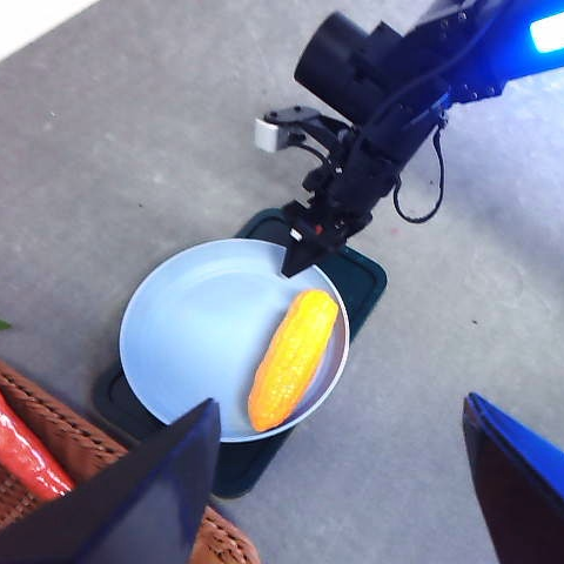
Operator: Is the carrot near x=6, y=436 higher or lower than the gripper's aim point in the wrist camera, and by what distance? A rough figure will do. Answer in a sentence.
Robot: Offset is 171 millimeters down.
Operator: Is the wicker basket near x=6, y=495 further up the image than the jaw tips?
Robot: No.
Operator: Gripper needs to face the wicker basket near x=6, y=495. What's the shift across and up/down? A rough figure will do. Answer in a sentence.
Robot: You'd go 262 millimeters left and 228 millimeters down.
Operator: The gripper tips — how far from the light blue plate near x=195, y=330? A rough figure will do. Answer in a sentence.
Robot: The gap is 416 millimeters.
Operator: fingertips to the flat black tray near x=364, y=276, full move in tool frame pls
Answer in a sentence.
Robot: Using the gripper's own axes, the move from the fingertips to the flat black tray near x=364, y=276 is 21 millimeters right, 121 millimeters down and 428 millimeters forward.
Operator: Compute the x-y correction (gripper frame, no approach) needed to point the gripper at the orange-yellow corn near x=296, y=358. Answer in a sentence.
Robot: Move the gripper 42 millimeters left and 155 millimeters down.
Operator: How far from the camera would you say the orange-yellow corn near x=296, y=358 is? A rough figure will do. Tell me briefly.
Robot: 467 millimeters, roughly.
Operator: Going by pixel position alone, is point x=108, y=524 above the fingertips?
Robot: No.
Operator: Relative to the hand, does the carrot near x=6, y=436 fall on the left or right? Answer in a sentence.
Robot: I'd say left.
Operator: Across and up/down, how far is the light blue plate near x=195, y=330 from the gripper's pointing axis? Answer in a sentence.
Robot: To center the light blue plate near x=195, y=330 on the tool axis, the gripper moves 143 millimeters left and 152 millimeters down.
